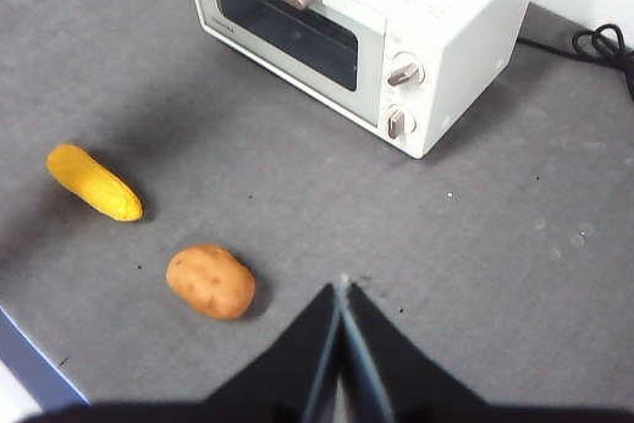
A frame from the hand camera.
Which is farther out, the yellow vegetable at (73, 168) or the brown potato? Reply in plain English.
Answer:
Looks like the yellow vegetable.
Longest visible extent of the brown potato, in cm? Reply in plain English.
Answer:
It measures roughly 8.9 centimetres.
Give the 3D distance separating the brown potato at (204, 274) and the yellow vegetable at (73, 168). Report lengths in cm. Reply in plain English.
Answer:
I get 21.6 centimetres.
